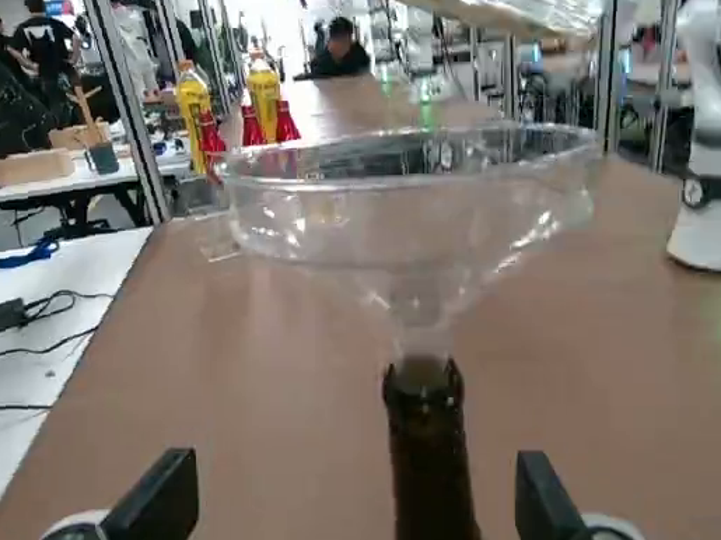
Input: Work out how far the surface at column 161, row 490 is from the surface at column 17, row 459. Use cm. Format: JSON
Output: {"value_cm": 65}
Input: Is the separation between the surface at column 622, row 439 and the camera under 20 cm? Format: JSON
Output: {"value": false}
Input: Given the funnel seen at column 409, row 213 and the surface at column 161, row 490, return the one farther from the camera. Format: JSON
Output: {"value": "funnel seen at column 409, row 213"}
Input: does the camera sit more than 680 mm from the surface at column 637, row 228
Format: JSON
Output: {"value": true}
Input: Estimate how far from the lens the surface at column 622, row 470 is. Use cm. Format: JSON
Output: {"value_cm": 49}
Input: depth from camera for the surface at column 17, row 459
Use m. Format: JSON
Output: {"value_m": 0.64}
